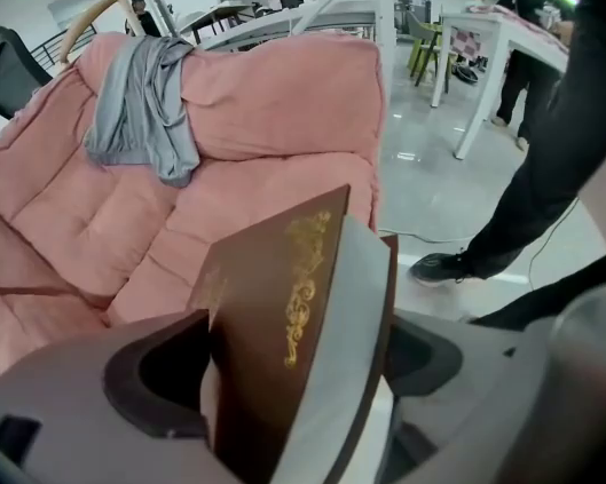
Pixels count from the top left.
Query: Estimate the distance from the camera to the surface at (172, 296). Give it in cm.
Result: 22.3 centimetres
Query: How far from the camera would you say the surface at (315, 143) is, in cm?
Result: 22.4 centimetres
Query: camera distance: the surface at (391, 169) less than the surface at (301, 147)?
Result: no
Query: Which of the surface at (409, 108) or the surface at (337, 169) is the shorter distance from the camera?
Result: the surface at (337, 169)
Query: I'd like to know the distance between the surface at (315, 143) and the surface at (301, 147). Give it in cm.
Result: 2.1 centimetres
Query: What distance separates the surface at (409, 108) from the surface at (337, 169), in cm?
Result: 169.5 centimetres
